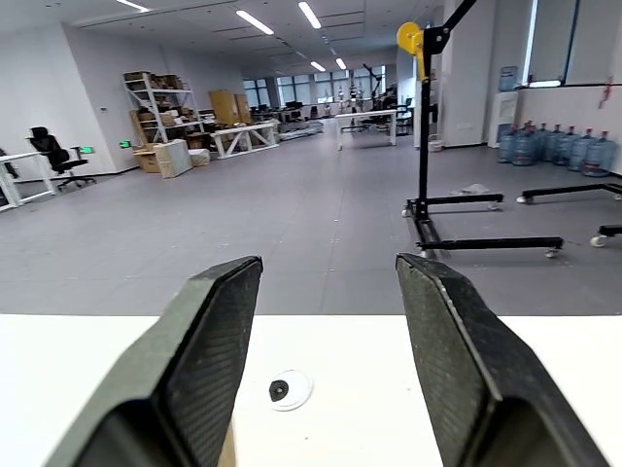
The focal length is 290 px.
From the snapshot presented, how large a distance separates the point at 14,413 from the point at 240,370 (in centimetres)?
48.8

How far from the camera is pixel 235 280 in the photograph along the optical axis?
7.7cm

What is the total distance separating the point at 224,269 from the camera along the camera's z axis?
0.08m

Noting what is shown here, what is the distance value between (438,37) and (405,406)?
2044mm

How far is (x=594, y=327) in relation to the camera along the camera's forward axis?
391 millimetres

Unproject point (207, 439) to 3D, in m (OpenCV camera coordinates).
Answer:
(-0.024, 0.041, 0.063)

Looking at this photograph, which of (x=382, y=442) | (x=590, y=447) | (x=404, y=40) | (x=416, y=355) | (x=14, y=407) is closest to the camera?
(x=590, y=447)

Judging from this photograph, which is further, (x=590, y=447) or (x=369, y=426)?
(x=369, y=426)

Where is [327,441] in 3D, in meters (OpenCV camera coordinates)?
(0.005, 0.194, 0.297)

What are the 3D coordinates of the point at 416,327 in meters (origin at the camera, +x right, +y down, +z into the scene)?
(0.027, 0.022, 0.083)

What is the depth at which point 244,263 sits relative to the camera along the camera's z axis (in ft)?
0.29

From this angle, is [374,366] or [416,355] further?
[374,366]

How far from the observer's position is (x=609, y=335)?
0.38m

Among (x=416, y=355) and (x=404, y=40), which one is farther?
(x=404, y=40)

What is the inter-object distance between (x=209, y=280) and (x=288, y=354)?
1.170ft

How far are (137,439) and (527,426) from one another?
0.219 feet

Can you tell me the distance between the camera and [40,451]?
31.3 cm

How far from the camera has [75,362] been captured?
0.43m

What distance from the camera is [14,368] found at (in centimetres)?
42.9

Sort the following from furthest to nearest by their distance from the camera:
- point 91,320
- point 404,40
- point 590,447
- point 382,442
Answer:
point 404,40 → point 91,320 → point 382,442 → point 590,447

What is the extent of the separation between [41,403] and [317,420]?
35.7 cm

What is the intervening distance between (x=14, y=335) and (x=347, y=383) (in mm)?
579

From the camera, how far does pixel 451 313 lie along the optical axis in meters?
0.06
